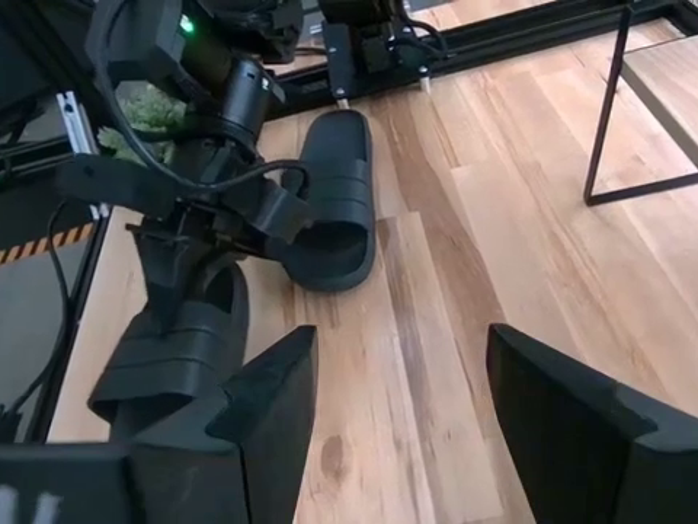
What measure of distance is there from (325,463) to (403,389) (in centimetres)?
8.0

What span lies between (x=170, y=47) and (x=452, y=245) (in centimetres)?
28.4

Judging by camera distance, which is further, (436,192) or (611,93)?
(436,192)

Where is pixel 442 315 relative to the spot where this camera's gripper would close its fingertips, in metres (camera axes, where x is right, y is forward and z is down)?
(0.066, 0.292, 0.026)

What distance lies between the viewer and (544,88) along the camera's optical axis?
548mm

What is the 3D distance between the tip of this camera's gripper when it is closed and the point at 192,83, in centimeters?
25.5

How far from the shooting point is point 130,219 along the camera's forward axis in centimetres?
57.7

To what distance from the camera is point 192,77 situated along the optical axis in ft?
0.973

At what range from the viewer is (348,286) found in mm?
428

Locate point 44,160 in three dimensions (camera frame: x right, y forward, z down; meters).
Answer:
(-0.427, 0.673, -0.142)

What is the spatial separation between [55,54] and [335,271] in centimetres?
41.3

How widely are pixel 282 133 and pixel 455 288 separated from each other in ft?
1.077

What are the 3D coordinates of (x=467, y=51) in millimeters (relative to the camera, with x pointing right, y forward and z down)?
(154, 609, -273)

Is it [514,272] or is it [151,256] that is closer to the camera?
[151,256]

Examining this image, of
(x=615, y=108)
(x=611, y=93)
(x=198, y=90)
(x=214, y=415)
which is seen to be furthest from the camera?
(x=615, y=108)

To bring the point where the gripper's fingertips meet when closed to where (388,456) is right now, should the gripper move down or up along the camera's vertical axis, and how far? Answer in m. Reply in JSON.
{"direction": "down", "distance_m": 0.122}

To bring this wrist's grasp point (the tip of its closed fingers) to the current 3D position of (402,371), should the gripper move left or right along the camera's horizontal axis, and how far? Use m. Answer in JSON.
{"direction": "right", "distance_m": 0.029}

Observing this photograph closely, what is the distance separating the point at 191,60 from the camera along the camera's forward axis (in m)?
0.287

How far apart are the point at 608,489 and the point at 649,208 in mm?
432

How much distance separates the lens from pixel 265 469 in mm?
66

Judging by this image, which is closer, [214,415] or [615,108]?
[214,415]

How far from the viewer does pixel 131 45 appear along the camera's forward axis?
26.5cm

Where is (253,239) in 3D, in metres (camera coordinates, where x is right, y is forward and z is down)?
(-0.068, 0.342, -0.016)

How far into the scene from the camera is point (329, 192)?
1.442 feet

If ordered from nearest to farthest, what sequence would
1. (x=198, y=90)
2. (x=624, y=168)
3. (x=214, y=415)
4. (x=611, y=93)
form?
(x=214, y=415), (x=198, y=90), (x=611, y=93), (x=624, y=168)

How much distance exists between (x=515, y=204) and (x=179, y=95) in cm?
31.2

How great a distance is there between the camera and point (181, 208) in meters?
0.301
